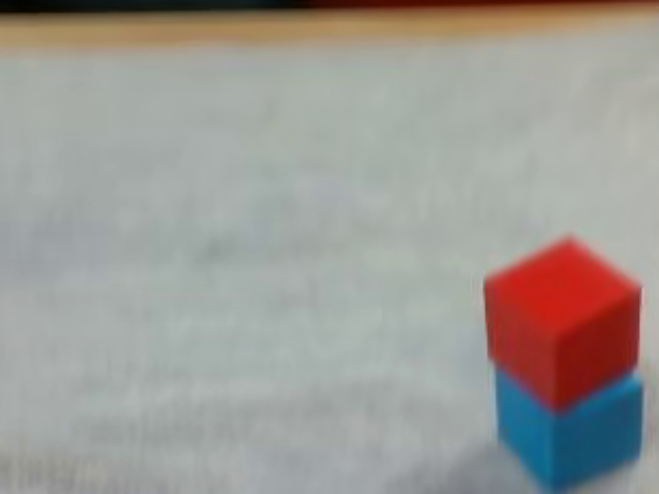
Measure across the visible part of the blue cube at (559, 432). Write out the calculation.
Physical span: about 5.2 cm
Opposite edges: (499, 430), (641, 435)
Span in pixels = sqrt((641 - 499)^2 + (435 - 430)^2) = 142 px
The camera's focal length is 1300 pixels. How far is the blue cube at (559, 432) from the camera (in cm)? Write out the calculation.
Depth = focal length * physical span / span in pixels = 1300 * 5.2 / 142 = 47.6 cm
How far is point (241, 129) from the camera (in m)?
0.674
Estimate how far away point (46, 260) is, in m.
0.599
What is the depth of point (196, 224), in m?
0.614
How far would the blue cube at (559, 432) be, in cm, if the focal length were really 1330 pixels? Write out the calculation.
Depth = focal length * physical span / span in pixels = 1330 * 5.2 / 142 = 48.7 cm
